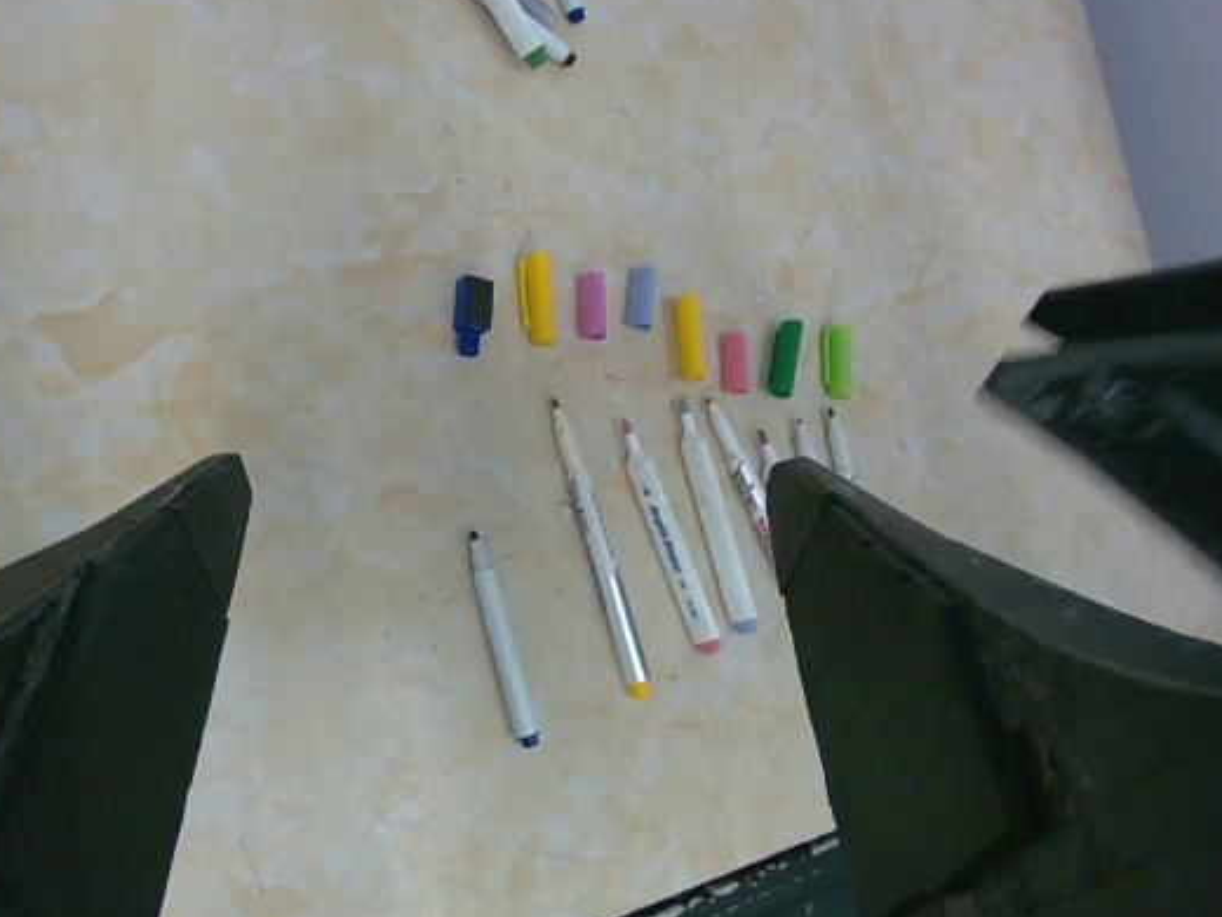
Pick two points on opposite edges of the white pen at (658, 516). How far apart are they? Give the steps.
Actual size ≈ 11.0 cm
Edge pixels: (622, 422), (711, 652)
Size in pixels = √((711 - 622)² + (652 - 422)²) = 247 px
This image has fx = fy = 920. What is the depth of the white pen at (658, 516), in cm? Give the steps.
Depth = focal length · actual size / size in pixels = 920 · 11.0 / 247 = 41.0 cm
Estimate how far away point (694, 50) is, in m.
0.51
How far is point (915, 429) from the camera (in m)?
0.53
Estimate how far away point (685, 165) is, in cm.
48.3
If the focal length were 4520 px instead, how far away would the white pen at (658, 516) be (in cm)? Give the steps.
Depth = focal length · actual size / size in pixels = 4520 · 11.0 / 247 = 201.3 cm
